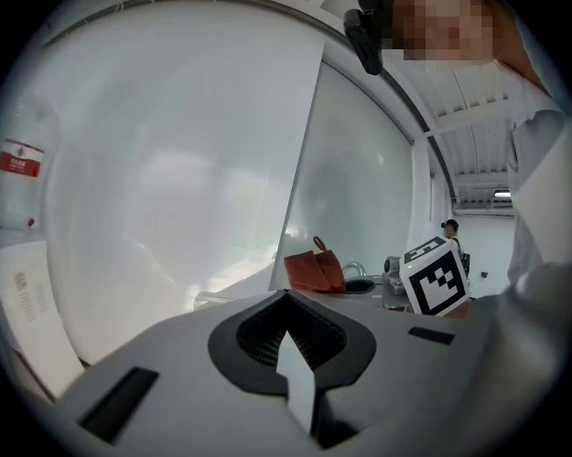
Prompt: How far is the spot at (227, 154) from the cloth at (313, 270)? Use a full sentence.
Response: The vector from the spot at (227, 154) to the cloth at (313, 270) has a length of 44.0 centimeters.

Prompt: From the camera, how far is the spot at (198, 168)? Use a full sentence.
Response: The distance from the camera to the spot at (198, 168) is 37.2 centimeters.

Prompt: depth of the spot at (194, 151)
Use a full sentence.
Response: From where the picture was taken, the spot at (194, 151) is about 36.0 centimeters away.

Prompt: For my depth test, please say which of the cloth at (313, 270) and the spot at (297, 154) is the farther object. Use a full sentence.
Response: Between the cloth at (313, 270) and the spot at (297, 154), the one lying at greater depth is the spot at (297, 154).

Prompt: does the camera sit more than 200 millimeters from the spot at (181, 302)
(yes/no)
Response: yes

